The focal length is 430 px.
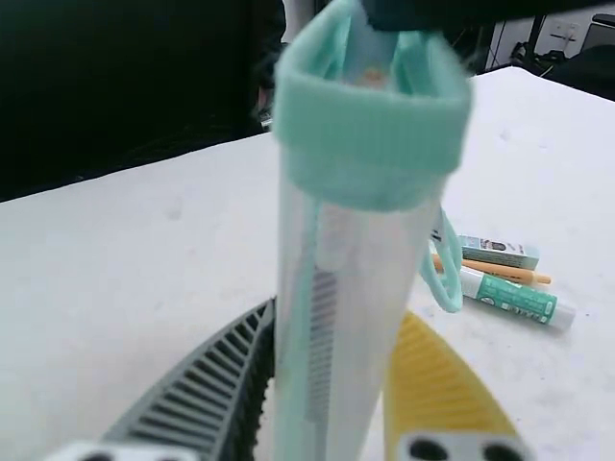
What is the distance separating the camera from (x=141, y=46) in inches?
21.49

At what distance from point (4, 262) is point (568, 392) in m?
0.400

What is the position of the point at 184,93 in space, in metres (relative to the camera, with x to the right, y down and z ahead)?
(-0.176, -0.196, 0.622)

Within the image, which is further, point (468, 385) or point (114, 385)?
point (114, 385)

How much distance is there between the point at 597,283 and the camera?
12.05 inches

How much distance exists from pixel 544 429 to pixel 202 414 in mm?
214

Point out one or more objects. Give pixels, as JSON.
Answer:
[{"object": "pouch", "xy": [365, 155]}]

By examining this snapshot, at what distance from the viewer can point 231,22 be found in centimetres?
59.3

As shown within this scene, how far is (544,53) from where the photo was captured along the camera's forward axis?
2.132m

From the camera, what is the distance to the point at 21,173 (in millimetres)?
578

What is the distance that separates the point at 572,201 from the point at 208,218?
31.8cm

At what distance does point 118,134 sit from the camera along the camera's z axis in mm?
603

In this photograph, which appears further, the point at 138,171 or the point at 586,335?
the point at 138,171

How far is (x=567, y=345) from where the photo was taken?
0.268 metres

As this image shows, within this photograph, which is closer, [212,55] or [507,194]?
[507,194]

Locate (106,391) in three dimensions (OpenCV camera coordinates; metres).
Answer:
(-0.117, 0.093, 0.253)

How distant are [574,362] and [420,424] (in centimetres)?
22.0

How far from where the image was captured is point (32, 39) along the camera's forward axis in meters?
0.479
